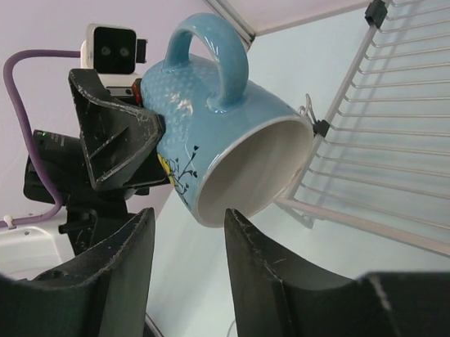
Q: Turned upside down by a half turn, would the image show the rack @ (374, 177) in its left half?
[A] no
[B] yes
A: B
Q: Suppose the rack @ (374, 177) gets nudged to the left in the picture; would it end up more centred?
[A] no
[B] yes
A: B
